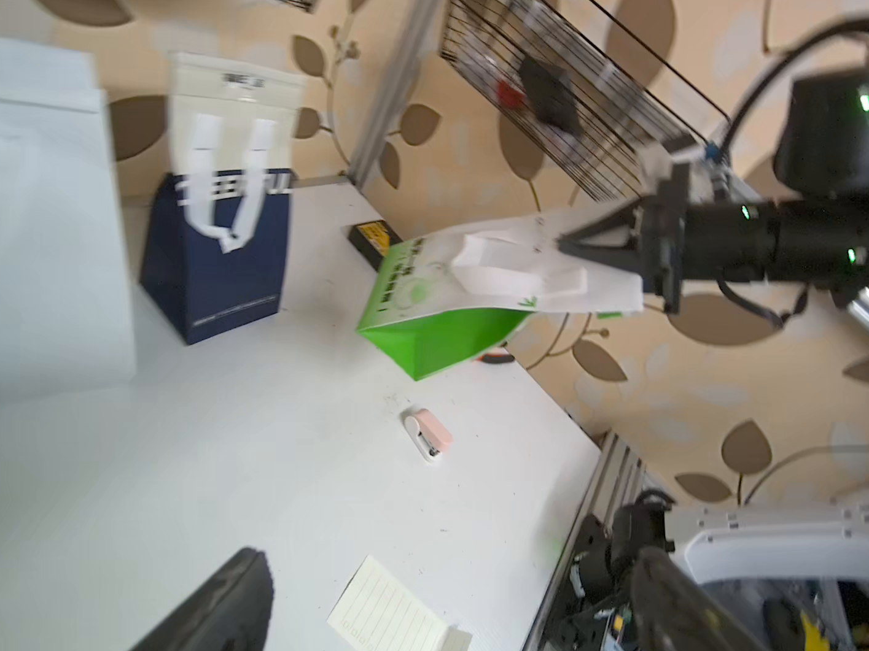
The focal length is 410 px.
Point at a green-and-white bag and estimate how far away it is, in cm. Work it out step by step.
Pixel: (462, 283)
Opposite edges: (358, 326), (580, 258)
Size in pixels = √((580 - 358)² + (326 - 258)²) = 232 px
True size ≈ 21.4 cm
Depth = focal length · true size / size in pixels = 410 · 21.4 / 232 = 37.8 cm
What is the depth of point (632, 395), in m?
0.756
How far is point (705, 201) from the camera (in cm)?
31.0
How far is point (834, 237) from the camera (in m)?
0.275
